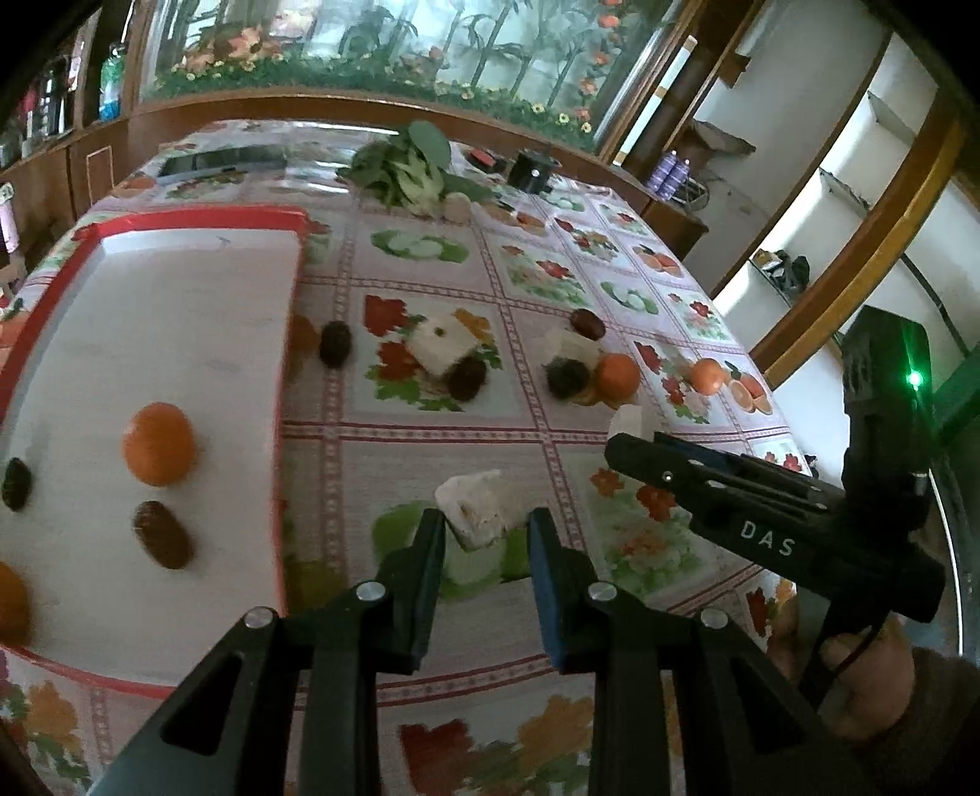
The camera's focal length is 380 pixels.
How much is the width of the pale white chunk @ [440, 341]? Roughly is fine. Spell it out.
three centimetres

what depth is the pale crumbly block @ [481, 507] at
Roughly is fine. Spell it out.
eleven centimetres

